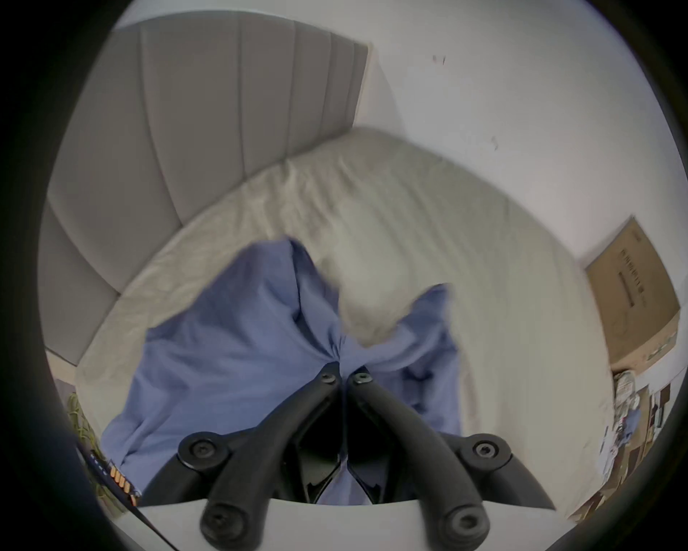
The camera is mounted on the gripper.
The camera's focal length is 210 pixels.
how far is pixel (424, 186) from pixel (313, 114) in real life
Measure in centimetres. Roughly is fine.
They're about 35 centimetres apart.

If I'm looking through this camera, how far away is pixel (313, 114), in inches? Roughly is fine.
About 17 inches from the camera.

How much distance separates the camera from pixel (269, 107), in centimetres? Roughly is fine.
30 centimetres from the camera.

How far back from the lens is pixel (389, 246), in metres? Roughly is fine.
Its depth is about 0.32 metres.

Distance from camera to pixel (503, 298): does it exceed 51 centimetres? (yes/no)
No.

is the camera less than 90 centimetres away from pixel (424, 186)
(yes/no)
Yes.

